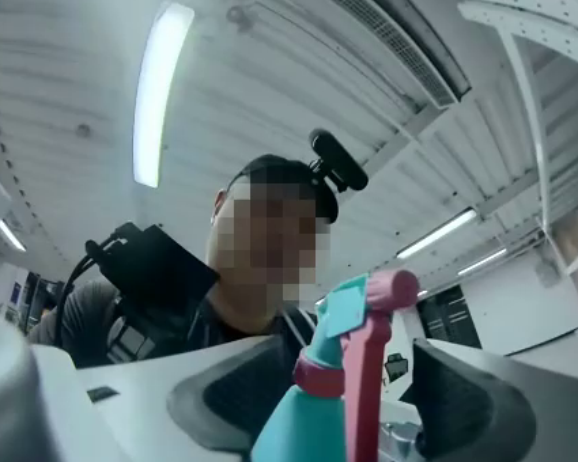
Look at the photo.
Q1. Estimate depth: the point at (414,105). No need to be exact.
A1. I'd say 131 centimeters.

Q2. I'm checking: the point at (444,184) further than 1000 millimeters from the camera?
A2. Yes

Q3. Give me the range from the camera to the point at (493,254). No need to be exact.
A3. Its depth is about 309 centimeters.

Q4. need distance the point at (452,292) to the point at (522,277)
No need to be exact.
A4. About 210 centimeters, straight-line.

